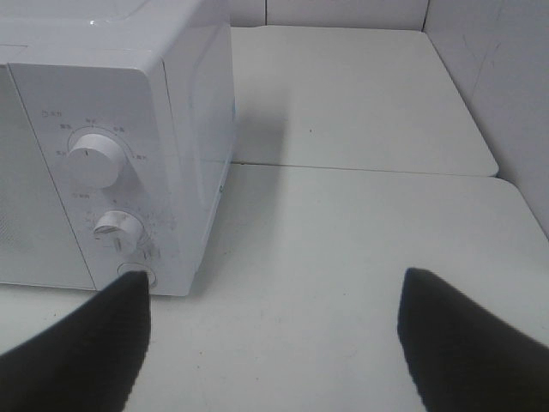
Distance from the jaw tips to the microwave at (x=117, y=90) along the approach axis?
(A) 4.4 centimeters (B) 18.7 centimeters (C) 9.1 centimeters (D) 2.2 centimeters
(B) 18.7 centimeters
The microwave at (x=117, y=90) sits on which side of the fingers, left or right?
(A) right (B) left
(B) left
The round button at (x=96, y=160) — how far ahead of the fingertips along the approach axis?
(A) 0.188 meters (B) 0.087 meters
(A) 0.188 meters
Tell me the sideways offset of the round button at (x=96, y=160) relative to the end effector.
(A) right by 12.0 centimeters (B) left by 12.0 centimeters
(B) left by 12.0 centimeters
